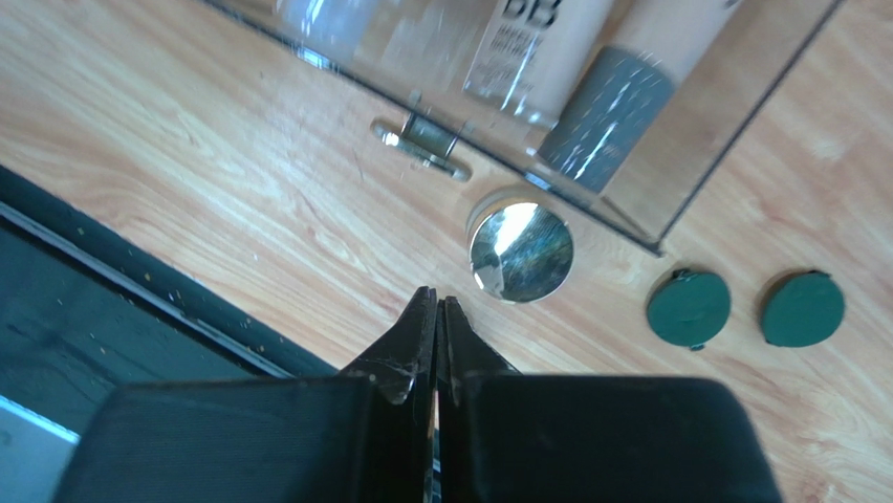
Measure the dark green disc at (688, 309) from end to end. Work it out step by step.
Actual size ≈ 5.1 cm
Edge pixels: (662, 338), (719, 278)
Apparent size = √((719 - 662)² + (338 - 278)²) = 83 px
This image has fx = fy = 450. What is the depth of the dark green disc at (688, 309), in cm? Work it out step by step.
Depth = focal length × actual size / apparent size = 450 × 5.1 / 83 = 27.7 cm
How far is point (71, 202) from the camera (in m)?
0.279
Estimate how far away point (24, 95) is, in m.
0.260
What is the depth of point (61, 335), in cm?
30.3
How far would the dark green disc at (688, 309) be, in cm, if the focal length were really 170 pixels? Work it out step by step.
Depth = focal length × actual size / apparent size = 170 × 5.1 / 83 = 10.4 cm
